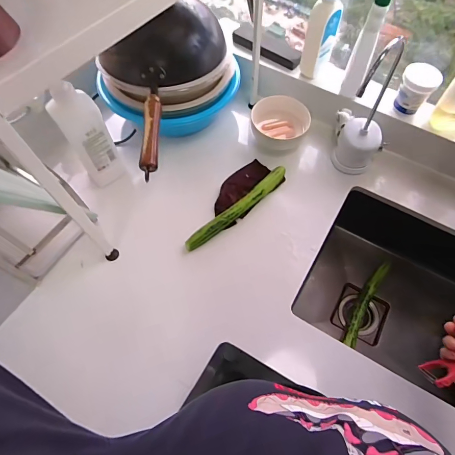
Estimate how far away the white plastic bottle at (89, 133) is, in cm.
67.7
